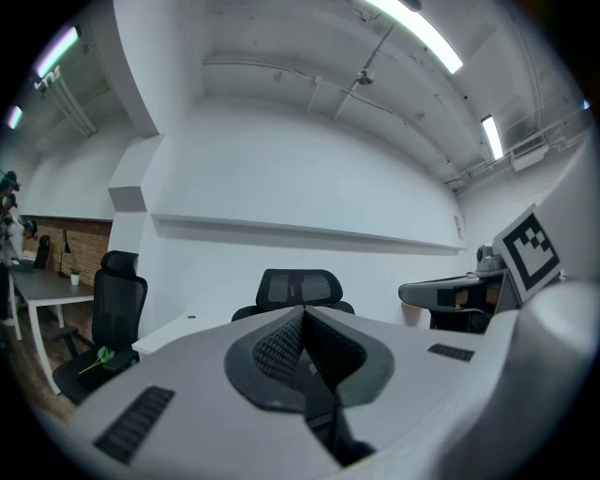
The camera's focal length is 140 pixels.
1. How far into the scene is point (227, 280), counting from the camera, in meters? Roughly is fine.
0.95 m
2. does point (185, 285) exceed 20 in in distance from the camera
Yes
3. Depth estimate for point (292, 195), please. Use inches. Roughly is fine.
42 in
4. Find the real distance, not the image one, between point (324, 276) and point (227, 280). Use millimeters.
740 mm
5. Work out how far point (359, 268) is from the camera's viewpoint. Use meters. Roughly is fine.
1.28 m
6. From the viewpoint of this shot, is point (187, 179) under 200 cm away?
Yes
